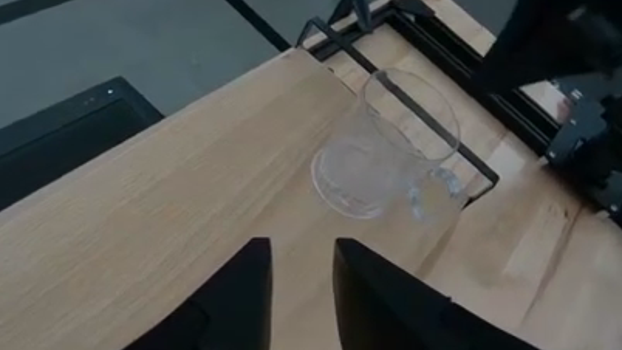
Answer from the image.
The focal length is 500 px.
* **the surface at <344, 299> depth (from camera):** 3.8 inches
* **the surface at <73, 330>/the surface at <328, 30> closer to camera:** the surface at <73, 330>
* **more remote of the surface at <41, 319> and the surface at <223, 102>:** the surface at <223, 102>
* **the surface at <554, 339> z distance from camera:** 23.1 inches
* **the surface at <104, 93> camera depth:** 37.1 inches
